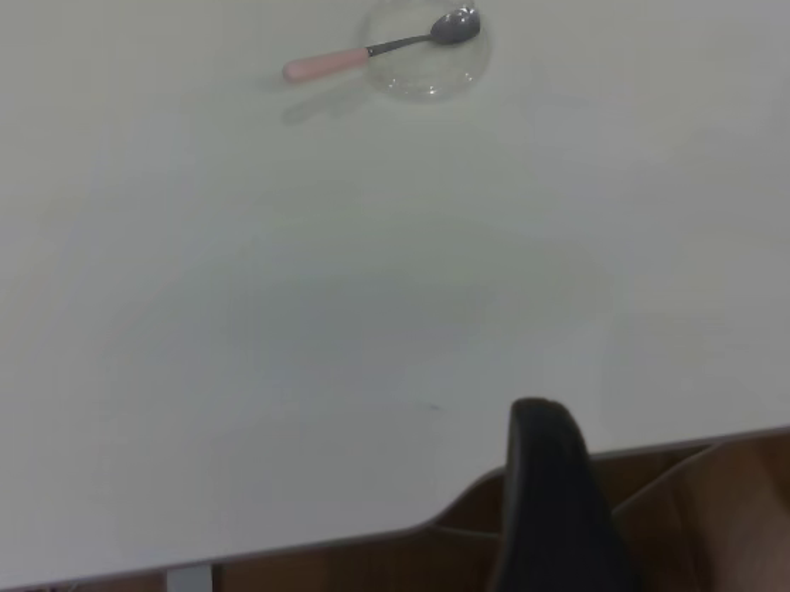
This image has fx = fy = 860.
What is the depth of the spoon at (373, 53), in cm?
57.5
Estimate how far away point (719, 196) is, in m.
0.525
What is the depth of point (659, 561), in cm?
122.6
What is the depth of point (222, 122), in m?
0.557
